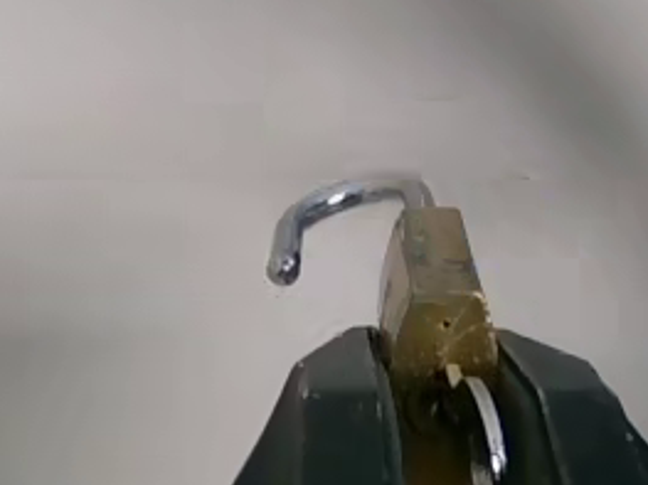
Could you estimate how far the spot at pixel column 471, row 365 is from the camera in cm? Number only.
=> 9.1
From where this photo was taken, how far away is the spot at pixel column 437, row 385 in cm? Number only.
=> 9.1
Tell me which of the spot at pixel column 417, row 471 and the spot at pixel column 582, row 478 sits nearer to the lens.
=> spot at pixel column 582, row 478
